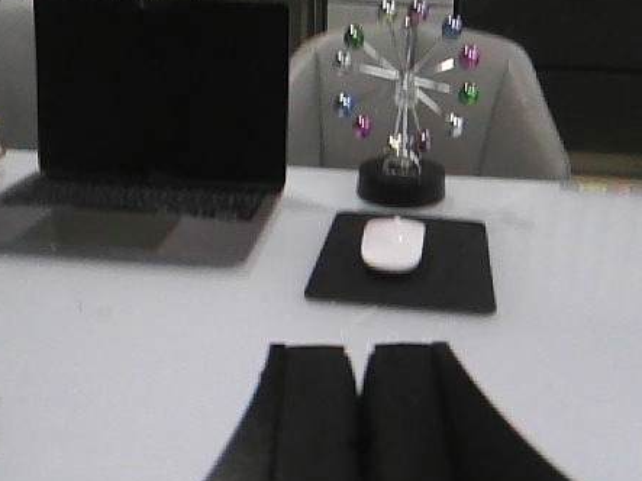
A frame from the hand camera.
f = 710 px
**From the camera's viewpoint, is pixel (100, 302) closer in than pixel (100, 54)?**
Yes.

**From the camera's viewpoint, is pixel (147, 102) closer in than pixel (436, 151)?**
Yes.

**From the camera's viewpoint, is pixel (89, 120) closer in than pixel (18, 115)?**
Yes.

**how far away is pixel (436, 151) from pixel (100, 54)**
18.2 in.

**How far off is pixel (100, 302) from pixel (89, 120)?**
12.7 in.

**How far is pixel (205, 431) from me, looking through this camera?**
17.8 in.

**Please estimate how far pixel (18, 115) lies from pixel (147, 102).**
20.0 in.

